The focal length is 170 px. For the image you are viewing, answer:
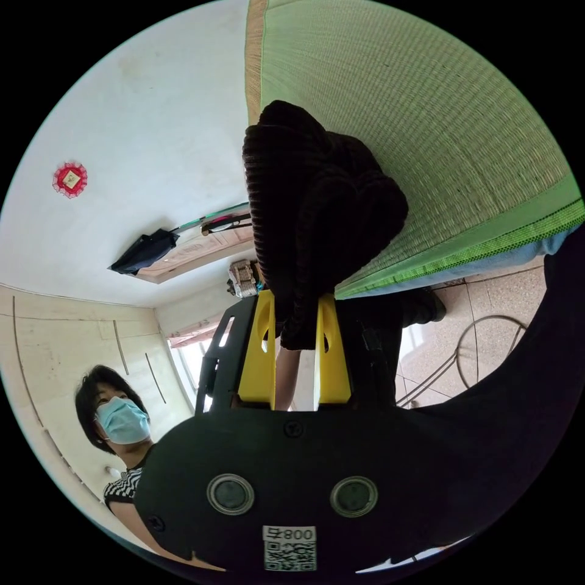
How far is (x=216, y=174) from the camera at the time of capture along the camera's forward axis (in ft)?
4.537

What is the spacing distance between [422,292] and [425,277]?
103.4cm

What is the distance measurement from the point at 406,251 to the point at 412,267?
3.6 centimetres

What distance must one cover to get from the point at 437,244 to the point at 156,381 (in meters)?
6.178

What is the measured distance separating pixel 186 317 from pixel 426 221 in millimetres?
6040

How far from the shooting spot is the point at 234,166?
1.378m

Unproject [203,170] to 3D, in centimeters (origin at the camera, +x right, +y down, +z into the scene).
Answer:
(-89.9, -123.6, 126.2)

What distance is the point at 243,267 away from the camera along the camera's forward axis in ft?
13.108

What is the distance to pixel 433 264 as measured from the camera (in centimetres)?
24.9

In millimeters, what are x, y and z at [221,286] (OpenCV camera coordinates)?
(-2275, -359, 4951)

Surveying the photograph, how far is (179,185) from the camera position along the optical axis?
128.9cm

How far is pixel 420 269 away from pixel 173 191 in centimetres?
212.4

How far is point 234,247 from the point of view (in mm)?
3544

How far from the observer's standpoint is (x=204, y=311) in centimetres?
494.7

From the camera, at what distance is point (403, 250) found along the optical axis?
307 mm

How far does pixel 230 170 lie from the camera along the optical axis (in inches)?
55.39

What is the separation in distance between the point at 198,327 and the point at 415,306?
18.251 feet

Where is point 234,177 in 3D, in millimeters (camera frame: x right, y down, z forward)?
(-667, -1309, 1537)
